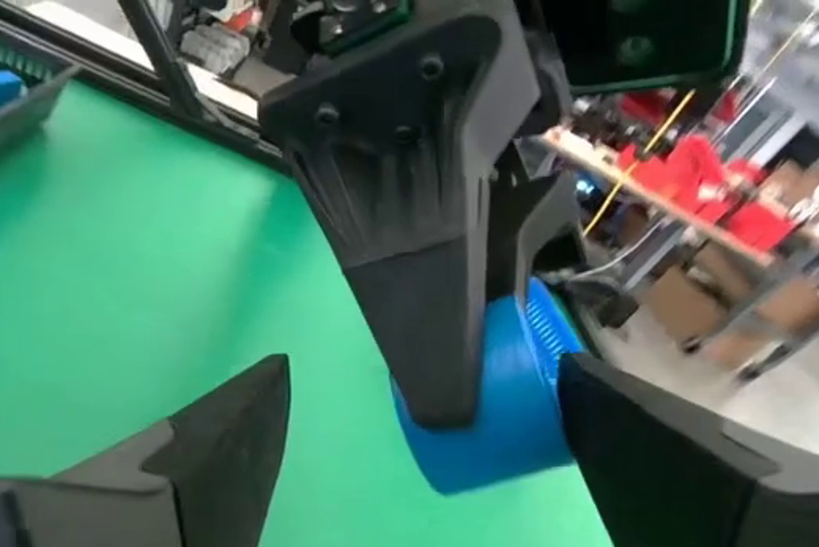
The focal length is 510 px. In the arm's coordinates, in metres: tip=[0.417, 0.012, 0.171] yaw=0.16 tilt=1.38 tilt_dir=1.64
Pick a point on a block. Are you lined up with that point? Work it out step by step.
Block: pixel (501, 394)
Spot straight below the gripper: (420, 370)
Offset right in the picture ≈ 0.014 m
Offset up in the picture ≈ -0.007 m
Picture right, in the arm's axes = (cos(yaw), sin(yaw)) = (cos(0.16), sin(0.16)) = (0.987, 0.159)
Picture up, in the arm's axes = (-sin(yaw), cos(yaw)) = (-0.159, 0.987)
Move = offset right · picture right + offset up · picture up = 0.014 · (0.987, 0.159) + (-0.007) · (-0.159, 0.987) = (0.015, -0.005) m
New position = tip + move = (0.417, 0.012) + (0.015, -0.005) = (0.432, 0.007) m
Length of the move = √(0.015² + (-0.005)²) = 0.016 m
Lined up (within 0.02 m)? 0.016 < 0.02, so yes
